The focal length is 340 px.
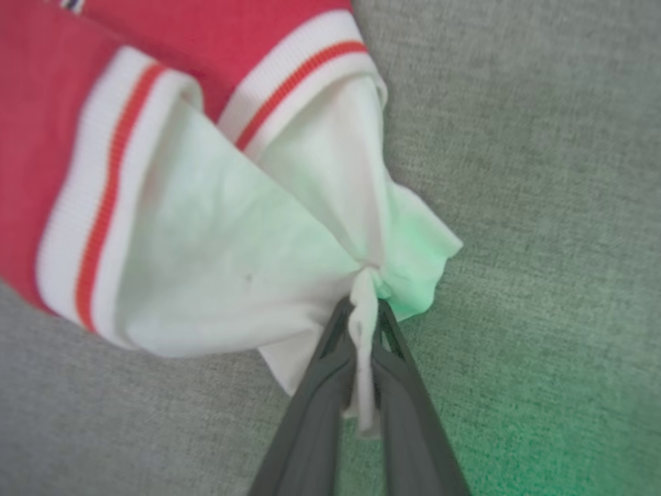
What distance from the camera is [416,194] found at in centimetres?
8.7

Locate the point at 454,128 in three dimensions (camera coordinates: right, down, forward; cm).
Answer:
(3.2, -3.1, 8.6)

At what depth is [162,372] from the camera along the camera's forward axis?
10.2cm

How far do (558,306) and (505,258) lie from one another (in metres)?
0.017

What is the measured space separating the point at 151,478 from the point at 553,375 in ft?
0.378

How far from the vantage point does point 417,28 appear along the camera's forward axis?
0.295 ft

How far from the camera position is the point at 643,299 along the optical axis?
75 millimetres

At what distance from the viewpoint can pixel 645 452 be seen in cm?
7.2

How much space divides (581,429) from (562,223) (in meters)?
0.050

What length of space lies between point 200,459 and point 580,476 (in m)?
0.100

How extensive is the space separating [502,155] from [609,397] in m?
0.064

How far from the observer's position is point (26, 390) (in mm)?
113

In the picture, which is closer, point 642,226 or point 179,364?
point 642,226

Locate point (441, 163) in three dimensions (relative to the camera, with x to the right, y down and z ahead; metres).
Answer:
(0.029, -0.022, 0.086)

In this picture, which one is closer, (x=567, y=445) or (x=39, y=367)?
(x=567, y=445)

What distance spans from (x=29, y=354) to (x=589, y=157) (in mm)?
174

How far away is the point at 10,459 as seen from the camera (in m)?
0.115

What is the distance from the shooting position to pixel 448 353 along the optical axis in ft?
0.276

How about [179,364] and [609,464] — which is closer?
[609,464]

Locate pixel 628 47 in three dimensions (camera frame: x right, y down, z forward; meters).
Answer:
(0.078, -0.053, 0.080)

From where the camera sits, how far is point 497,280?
3.22 inches
